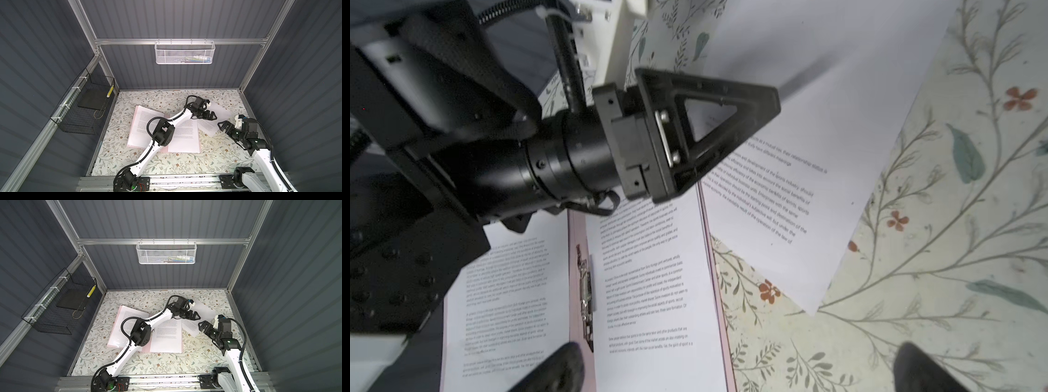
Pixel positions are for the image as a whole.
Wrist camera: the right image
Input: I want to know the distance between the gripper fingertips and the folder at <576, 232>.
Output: approximately 42 cm
